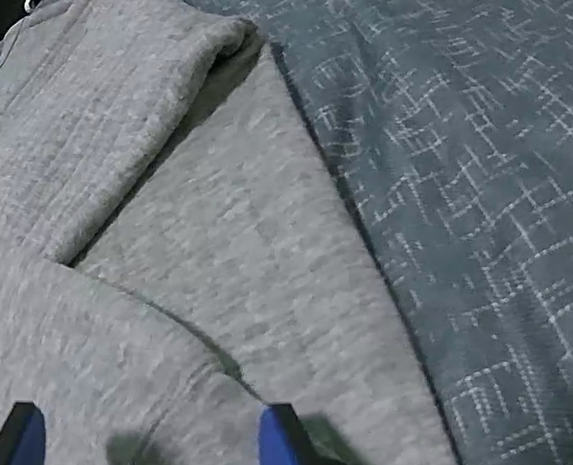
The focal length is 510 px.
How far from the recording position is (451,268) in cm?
14.0

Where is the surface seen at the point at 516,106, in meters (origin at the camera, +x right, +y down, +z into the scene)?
(0.081, -0.043, 0.159)

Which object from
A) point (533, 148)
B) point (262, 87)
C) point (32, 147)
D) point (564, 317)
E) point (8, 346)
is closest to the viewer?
point (564, 317)

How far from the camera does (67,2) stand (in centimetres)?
36.4

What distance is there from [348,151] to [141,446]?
0.12 meters

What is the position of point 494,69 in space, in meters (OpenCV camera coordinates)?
(0.080, -0.060, 0.172)

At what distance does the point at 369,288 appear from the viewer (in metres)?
0.14

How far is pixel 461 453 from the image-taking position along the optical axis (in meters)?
0.11

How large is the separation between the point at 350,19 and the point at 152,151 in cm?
11.0

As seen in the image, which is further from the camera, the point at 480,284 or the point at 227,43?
the point at 227,43

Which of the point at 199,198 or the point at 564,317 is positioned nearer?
the point at 564,317

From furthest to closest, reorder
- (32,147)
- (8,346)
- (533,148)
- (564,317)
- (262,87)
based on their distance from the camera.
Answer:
(32,147) > (262,87) > (8,346) > (533,148) > (564,317)

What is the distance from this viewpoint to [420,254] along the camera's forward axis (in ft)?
0.49

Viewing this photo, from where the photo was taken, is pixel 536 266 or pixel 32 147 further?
pixel 32 147

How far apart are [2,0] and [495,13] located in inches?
20.26

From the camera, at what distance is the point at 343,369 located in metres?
0.13

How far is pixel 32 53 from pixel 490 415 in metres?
0.38

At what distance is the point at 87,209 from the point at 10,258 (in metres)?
0.04

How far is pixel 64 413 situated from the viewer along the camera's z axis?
0.14m

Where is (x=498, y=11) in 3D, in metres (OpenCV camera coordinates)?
(0.095, -0.093, 0.189)

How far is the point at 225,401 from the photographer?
12.8 centimetres

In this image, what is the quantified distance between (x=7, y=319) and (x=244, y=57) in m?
0.15

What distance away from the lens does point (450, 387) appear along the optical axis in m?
0.12
